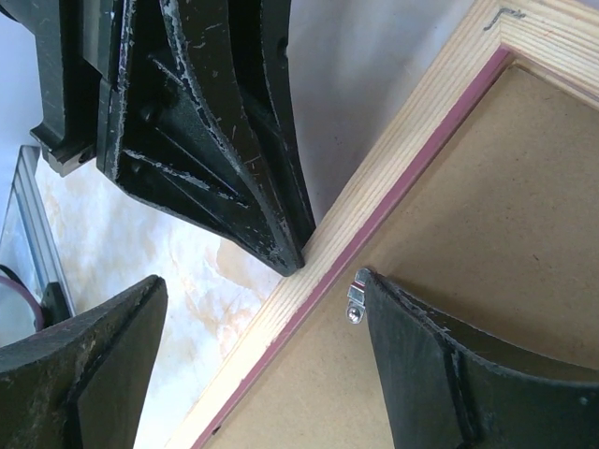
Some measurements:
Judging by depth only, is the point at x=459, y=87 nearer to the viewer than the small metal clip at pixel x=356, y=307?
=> yep
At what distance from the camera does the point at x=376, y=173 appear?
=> 14.0 cm
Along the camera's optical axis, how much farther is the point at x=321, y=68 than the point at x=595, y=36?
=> 8.0 cm
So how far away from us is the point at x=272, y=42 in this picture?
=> 13.2 cm
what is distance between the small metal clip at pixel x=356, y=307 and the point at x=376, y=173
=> 5.3 cm
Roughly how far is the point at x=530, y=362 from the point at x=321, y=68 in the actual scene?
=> 14.5 cm
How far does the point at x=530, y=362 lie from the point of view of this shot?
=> 7.5 cm
